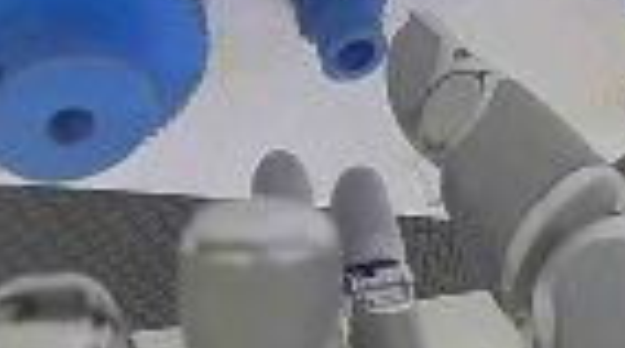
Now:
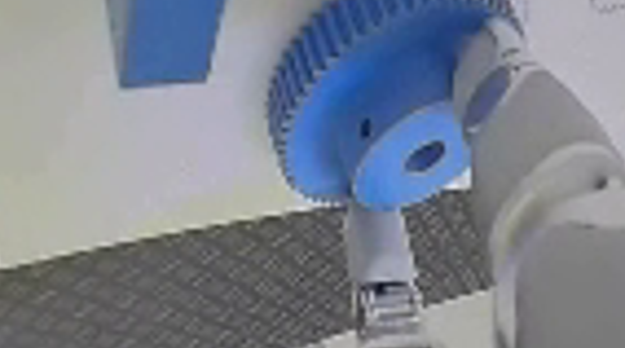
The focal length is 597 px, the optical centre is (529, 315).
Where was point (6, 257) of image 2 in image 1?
out of view
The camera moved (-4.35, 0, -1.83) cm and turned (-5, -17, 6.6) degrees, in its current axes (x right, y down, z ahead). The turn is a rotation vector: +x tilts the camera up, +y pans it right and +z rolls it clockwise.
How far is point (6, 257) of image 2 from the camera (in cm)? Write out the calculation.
In image 1: out of view, so can't triangulate
Depth ≈ 11.4 cm
